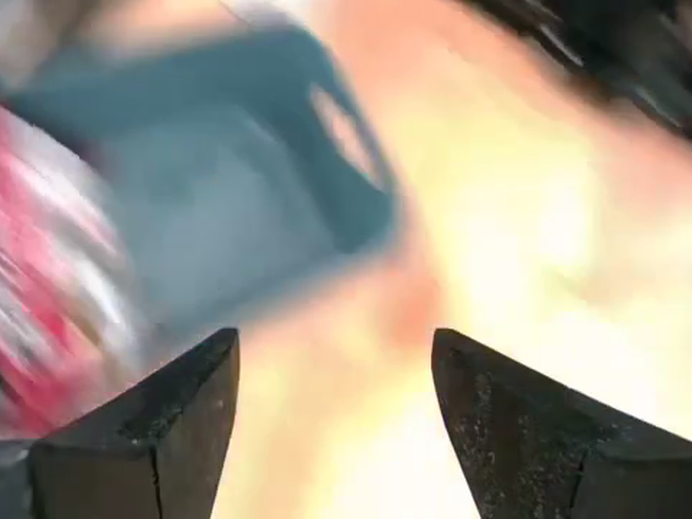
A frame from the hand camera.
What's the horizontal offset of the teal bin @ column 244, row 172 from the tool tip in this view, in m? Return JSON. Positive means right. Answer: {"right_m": -0.041}
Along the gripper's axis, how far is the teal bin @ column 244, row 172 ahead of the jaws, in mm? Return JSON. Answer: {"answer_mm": 209}
